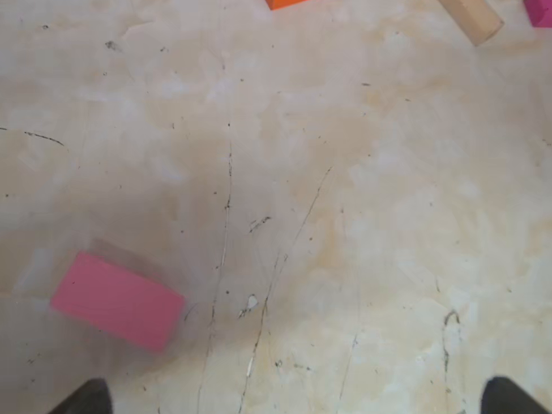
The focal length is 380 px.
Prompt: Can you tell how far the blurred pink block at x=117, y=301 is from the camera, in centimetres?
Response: 20.9 cm

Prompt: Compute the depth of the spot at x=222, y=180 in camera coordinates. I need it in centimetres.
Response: 24.7 cm

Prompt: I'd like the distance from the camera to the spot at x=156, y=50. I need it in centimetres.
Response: 26.6 cm

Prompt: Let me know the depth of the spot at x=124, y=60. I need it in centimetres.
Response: 26.0 cm

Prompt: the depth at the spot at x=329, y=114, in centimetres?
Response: 27.1 cm

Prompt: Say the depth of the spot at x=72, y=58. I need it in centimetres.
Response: 25.6 cm

